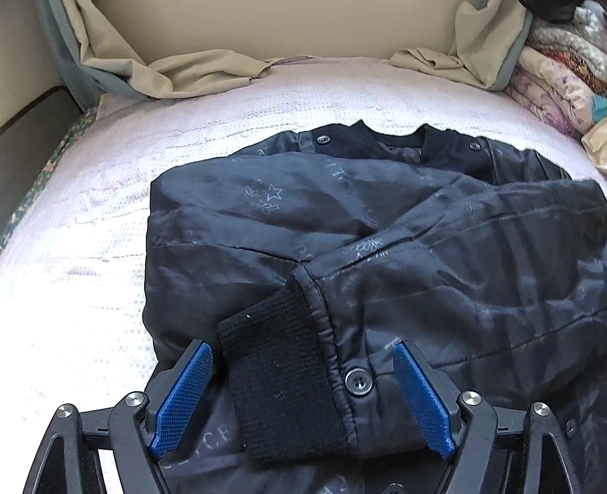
need distance the dark navy padded jacket at (397, 246) to the black ribbed cuff at (283, 378)
Answer in cm.

10.1

need distance the spot at (415, 405) to the spot at (158, 218)
Answer in cm.

20.4

need distance the spot at (198, 191) to the spot at (407, 96)
Answer in cm.

45.9

